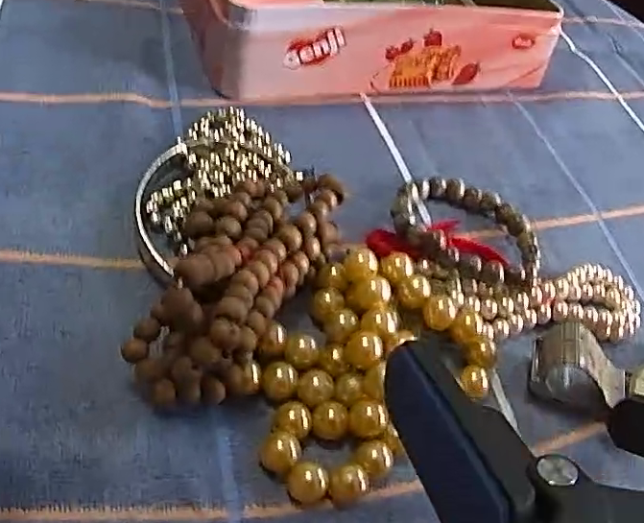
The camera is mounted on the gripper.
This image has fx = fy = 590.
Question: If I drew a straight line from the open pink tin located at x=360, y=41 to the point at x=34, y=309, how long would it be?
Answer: 0.180 m

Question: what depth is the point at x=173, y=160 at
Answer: 0.211 m

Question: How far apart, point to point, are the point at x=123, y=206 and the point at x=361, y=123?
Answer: 0.117 m

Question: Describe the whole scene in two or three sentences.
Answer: Several strings of beads and some bracelets lie in a pile on a blue checked cloth, in shades of gold, brown and silver. A pink container with pictures on its side stands behind them. Dark gripper parts reach in from the lower right.

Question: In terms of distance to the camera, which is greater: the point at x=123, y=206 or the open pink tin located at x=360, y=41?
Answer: the open pink tin located at x=360, y=41

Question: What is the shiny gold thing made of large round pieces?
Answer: A string of gold beads

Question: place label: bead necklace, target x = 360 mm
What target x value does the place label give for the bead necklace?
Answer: The label gives a target x of 360 mm.

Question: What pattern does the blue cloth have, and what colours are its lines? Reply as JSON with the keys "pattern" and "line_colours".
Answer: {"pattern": "large checks made of thin crossing lines", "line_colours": ["orange", "white", "light blue"]}

